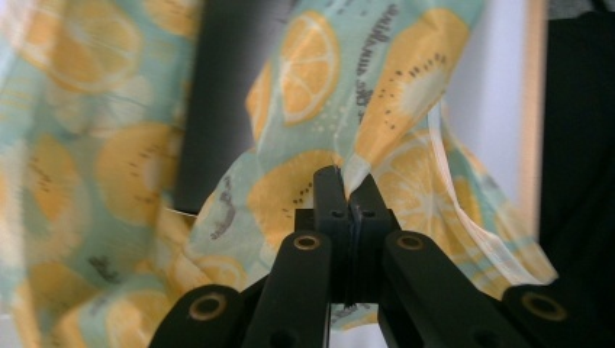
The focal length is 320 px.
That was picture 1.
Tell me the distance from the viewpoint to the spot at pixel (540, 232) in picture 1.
26.3 centimeters
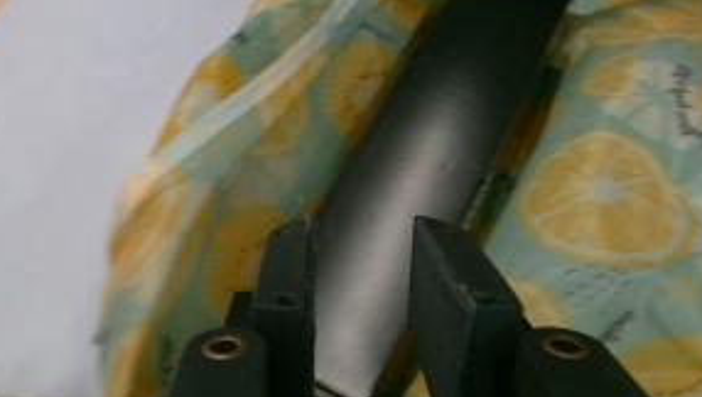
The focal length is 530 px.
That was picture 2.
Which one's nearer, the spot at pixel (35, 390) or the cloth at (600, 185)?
the cloth at (600, 185)
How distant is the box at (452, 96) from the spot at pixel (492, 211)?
4.5 centimeters
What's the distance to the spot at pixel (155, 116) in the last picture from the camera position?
29.6 centimeters
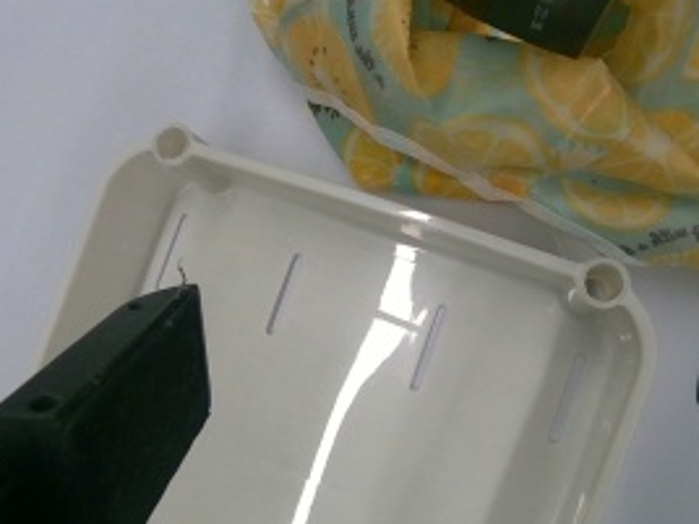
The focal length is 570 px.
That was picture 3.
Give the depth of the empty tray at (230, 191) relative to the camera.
24.7 centimeters
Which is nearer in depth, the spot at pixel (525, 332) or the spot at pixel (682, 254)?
the spot at pixel (682, 254)
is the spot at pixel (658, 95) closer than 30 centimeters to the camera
yes
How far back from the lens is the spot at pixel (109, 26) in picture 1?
13.1 centimeters
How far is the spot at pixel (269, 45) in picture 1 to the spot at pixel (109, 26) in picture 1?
6.7 centimeters
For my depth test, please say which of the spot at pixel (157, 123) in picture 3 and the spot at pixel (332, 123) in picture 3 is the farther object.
the spot at pixel (157, 123) in picture 3
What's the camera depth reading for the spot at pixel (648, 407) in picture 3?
19.8 centimeters
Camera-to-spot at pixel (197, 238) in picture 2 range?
16.5 centimeters
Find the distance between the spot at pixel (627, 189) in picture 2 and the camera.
19.1 centimeters
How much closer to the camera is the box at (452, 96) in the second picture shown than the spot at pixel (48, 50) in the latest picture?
7.6 centimeters
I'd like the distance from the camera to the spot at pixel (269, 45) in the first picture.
14.4 centimeters
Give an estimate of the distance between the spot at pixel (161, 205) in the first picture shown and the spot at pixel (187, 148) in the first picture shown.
2.8 centimeters
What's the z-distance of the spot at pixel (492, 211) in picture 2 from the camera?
20.0 centimeters
